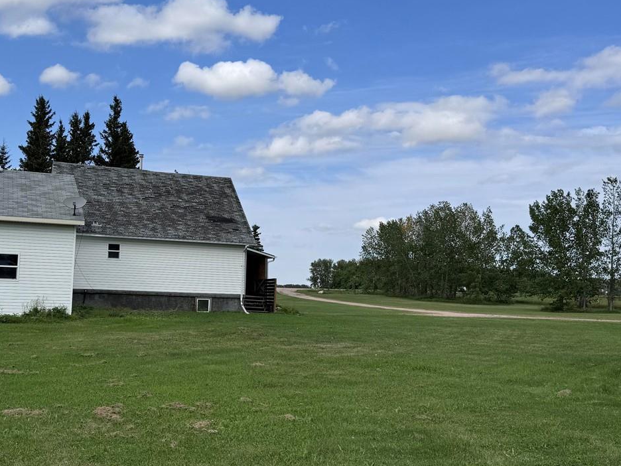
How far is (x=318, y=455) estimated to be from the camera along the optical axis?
6274mm

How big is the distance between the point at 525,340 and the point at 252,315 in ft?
34.2

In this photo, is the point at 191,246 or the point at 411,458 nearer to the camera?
the point at 411,458

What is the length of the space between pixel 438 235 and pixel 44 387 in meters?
62.5

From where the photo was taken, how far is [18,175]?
23869mm

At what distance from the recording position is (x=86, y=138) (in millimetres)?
50072

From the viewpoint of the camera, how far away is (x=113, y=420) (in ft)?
23.4

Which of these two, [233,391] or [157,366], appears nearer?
[233,391]

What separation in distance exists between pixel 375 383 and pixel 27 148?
46152 millimetres

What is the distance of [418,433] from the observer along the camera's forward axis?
7.28m

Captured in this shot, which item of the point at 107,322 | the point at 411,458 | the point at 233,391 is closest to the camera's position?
the point at 411,458

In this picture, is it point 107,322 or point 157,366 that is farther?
point 107,322

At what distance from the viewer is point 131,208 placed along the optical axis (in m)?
26.9

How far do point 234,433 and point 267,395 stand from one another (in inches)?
84.0

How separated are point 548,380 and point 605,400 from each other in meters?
1.62

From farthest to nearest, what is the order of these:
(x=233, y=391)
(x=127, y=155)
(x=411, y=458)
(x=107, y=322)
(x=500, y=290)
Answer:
1. (x=500, y=290)
2. (x=127, y=155)
3. (x=107, y=322)
4. (x=233, y=391)
5. (x=411, y=458)

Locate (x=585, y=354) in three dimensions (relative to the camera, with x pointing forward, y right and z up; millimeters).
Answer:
(14797, 5846, -2602)

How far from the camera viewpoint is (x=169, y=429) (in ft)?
22.6

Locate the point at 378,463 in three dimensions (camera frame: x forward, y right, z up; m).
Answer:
(6.07, 0.61, -2.10)

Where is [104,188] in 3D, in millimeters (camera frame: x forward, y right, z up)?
(27820, -8911, 1941)

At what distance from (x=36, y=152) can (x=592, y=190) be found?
4298 cm

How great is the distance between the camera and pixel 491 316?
109 feet

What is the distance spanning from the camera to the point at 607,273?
2048 inches
